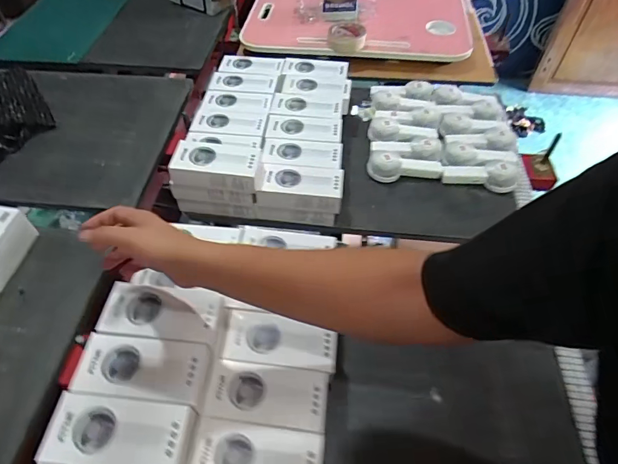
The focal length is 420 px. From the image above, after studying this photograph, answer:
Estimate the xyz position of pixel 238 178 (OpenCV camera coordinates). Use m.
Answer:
(-0.115, -0.086, 0.666)

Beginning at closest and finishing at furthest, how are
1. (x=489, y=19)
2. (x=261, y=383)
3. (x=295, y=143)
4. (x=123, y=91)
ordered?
(x=261, y=383), (x=295, y=143), (x=123, y=91), (x=489, y=19)

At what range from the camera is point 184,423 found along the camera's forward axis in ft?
1.439

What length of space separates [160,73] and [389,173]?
2.118 ft

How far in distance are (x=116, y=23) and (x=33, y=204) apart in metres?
0.672

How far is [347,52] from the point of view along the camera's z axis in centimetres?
102.1

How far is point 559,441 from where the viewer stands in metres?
0.549

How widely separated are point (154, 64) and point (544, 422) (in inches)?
43.44

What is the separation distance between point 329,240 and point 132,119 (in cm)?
56.9

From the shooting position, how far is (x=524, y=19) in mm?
2187

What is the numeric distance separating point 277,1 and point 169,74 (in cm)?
37.9

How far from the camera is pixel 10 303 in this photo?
649 millimetres

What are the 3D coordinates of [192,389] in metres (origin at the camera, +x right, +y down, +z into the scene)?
(-0.130, 0.175, 0.459)

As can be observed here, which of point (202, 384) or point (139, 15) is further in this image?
point (139, 15)

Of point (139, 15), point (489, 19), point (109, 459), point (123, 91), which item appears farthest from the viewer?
point (489, 19)

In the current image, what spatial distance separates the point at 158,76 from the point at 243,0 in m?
0.580

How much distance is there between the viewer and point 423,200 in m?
0.790

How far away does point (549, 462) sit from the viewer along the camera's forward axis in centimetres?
53.7

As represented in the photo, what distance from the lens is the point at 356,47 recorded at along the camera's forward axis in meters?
1.016

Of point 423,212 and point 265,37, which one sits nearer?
point 423,212

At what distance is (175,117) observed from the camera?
0.941 meters

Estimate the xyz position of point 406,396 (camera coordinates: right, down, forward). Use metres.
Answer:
(0.132, 0.224, 0.580)

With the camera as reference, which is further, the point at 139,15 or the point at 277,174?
the point at 139,15
